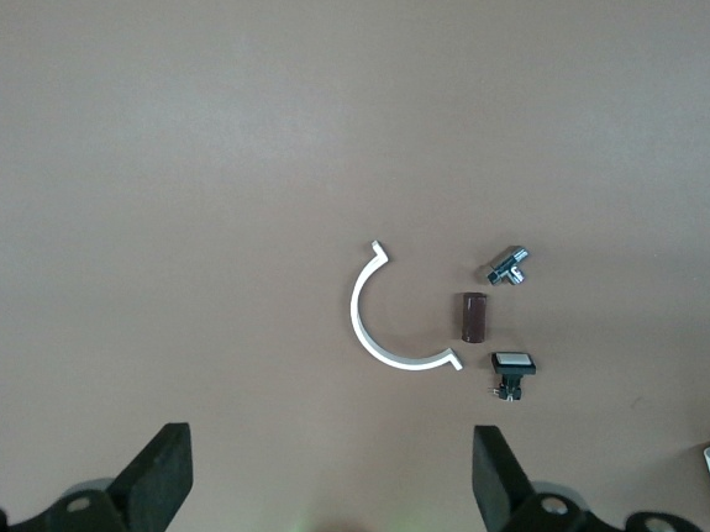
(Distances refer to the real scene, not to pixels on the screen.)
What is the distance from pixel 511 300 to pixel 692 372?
10.16 inches

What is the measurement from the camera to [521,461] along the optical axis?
0.659 meters

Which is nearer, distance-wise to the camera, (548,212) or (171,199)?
(548,212)

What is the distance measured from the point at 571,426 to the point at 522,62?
47.8 cm

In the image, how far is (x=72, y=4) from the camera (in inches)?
23.54

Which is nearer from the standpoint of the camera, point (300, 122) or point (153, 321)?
point (300, 122)

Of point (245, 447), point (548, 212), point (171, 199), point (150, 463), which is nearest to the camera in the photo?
point (150, 463)

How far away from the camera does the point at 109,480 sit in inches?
27.33

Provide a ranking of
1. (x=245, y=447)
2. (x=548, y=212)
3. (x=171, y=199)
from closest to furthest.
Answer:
(x=548, y=212) < (x=171, y=199) < (x=245, y=447)

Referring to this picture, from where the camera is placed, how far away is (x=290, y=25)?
1.906 feet

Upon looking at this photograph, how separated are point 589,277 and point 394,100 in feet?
1.091

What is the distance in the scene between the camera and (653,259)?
594 millimetres

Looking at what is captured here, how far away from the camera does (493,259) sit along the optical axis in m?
0.612

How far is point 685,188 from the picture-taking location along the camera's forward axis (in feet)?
1.889

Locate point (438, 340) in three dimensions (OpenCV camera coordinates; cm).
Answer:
(11.2, 9.9, 63.7)

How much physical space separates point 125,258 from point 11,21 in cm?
32.3

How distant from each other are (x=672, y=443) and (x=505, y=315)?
0.294m

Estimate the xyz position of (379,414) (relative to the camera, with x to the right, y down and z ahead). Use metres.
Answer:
(0.034, 0.207, 0.664)

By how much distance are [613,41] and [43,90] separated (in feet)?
2.319

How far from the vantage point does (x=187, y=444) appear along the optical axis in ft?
0.518

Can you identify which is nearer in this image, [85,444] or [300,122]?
[300,122]

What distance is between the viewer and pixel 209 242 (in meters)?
0.639

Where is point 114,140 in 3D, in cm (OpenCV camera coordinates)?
(-31.3, -16.4, 62.4)
